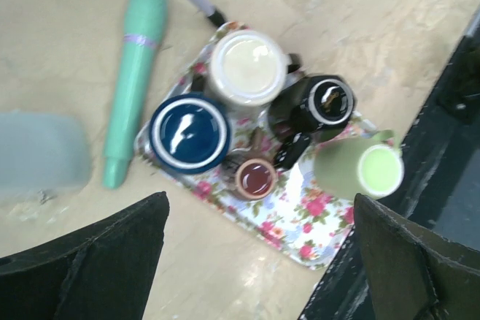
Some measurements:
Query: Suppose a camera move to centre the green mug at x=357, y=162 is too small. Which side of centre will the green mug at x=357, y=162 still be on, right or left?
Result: Right
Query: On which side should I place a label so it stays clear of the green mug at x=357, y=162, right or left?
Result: Left
